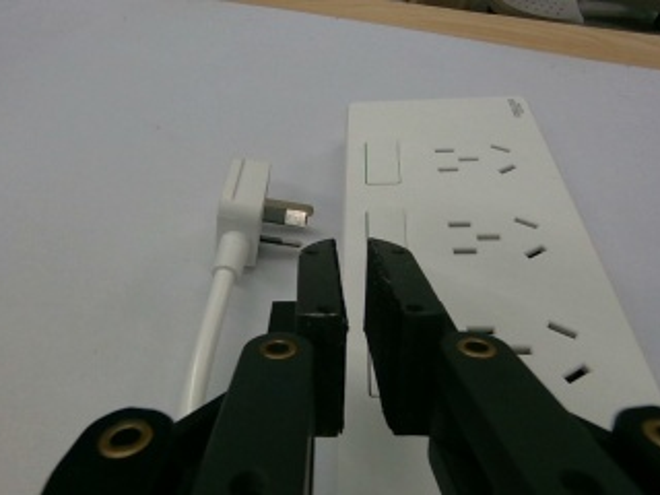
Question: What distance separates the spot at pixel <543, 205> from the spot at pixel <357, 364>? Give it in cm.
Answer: 9.8 cm

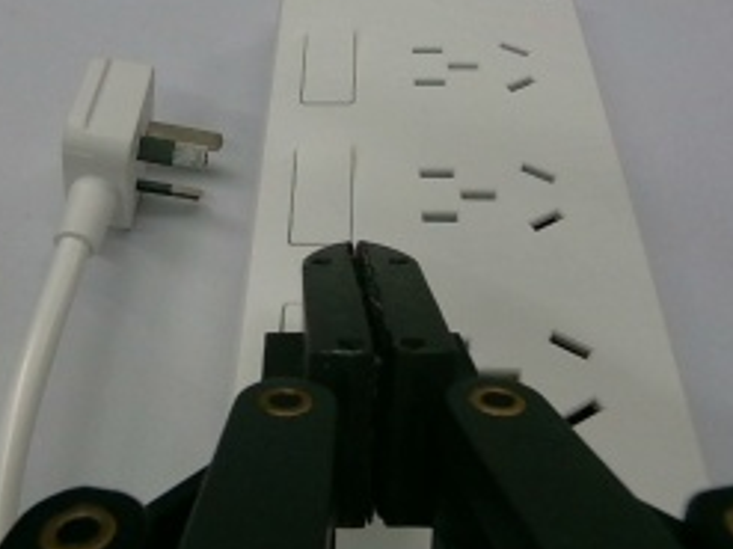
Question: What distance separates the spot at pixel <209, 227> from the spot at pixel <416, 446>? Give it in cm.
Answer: 11.2 cm

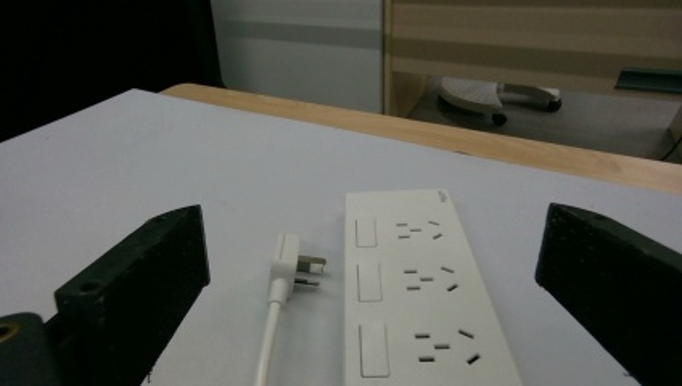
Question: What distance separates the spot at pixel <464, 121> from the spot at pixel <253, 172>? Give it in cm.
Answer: 162.8 cm

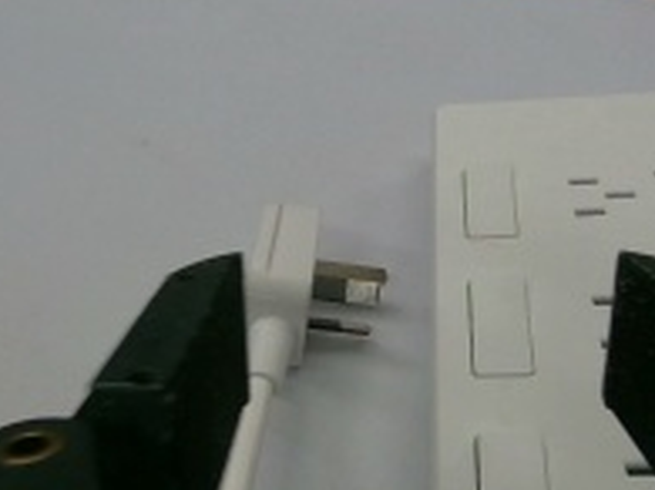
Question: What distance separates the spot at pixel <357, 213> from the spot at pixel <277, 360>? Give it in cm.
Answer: 8.1 cm

